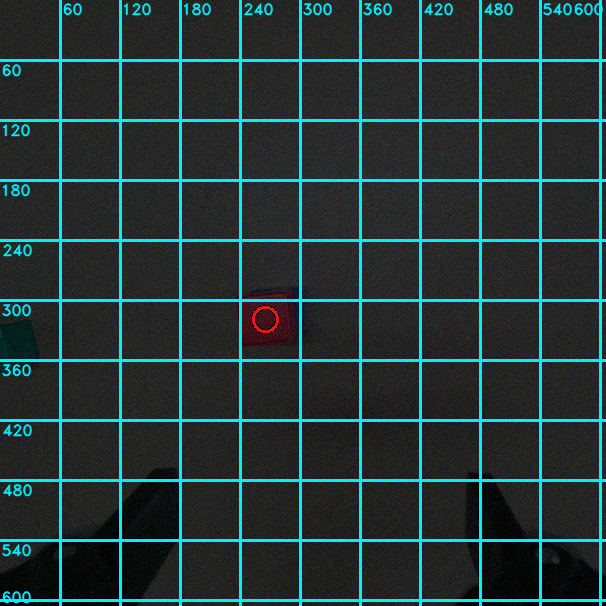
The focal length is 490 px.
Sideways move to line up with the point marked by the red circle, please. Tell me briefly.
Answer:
About 7.6 cm to the left, I think.
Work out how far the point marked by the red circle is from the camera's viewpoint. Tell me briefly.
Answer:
About 46.8 cm from the camera.
